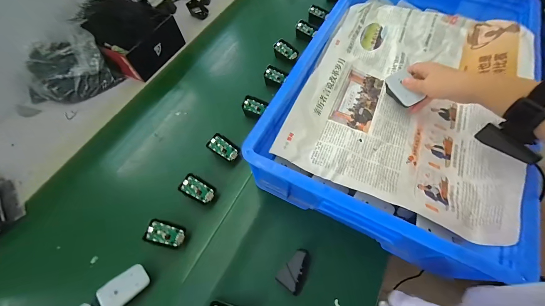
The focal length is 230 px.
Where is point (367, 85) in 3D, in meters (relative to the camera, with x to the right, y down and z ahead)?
(0.191, -0.136, 0.470)

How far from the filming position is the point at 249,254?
41.3 centimetres

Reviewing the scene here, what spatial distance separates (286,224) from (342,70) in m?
0.324

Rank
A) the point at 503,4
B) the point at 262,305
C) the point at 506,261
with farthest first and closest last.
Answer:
1. the point at 503,4
2. the point at 262,305
3. the point at 506,261

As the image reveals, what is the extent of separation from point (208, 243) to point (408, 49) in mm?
585

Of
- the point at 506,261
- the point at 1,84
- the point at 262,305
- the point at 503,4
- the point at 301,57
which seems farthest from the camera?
the point at 1,84

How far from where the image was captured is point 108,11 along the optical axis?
1.788 ft

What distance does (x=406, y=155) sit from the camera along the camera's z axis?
0.402 metres

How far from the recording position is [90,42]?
558 millimetres

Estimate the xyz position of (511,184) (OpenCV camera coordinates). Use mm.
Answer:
(349, 46, 340)

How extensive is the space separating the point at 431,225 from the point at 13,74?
1.030 metres

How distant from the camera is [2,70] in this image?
0.612m

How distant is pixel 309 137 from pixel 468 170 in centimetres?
26.9

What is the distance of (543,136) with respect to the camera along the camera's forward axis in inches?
10.73

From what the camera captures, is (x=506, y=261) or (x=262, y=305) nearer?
(x=506, y=261)

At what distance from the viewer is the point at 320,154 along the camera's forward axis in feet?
1.296

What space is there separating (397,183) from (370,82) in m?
0.216

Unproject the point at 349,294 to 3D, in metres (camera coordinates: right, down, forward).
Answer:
(0.128, 0.235, 0.386)

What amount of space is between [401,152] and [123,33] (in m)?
0.667

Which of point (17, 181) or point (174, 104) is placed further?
point (174, 104)

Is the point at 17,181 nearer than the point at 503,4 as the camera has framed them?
Yes

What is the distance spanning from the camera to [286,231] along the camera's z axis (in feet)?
1.426

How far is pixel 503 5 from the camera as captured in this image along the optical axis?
52.7cm
